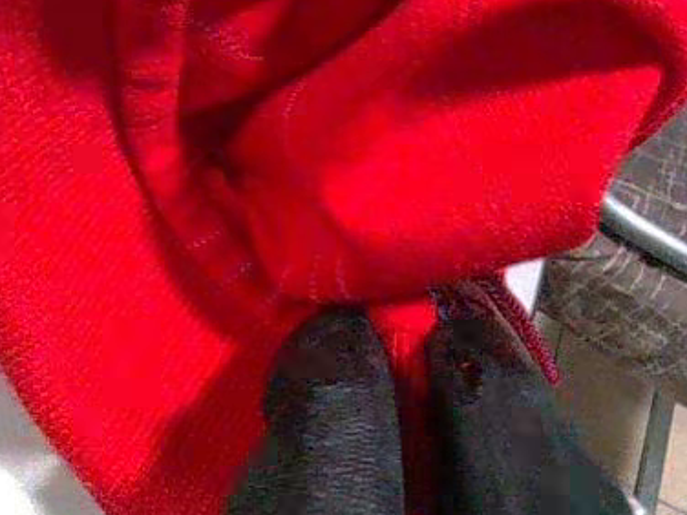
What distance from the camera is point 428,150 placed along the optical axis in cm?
8.4

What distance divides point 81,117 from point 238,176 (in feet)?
0.07

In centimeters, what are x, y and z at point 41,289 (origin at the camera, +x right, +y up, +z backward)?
(-4.0, -0.4, -9.7)

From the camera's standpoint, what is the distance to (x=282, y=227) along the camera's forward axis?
3.79 inches

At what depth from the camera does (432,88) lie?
0.08 metres

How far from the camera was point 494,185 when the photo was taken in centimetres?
8.0

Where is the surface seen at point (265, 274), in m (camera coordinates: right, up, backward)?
(-0.011, -0.003, -0.101)

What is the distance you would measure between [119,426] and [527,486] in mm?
60

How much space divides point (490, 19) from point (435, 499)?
0.05m

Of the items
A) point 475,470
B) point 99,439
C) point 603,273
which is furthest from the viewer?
point 603,273

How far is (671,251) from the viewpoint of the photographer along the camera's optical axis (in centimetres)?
59.7

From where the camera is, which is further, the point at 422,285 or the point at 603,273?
the point at 603,273

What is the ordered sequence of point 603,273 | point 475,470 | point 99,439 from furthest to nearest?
point 603,273 → point 99,439 → point 475,470

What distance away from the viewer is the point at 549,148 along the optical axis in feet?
0.26

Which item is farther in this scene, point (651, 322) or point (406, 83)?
point (651, 322)

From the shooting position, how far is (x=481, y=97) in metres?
0.08

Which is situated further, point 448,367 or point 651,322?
point 651,322

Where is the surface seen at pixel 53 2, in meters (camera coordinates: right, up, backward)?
(-0.035, 0.031, -0.091)

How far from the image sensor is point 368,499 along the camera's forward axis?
6.0 centimetres

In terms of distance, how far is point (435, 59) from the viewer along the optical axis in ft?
0.27

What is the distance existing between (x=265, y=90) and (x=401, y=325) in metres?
0.04
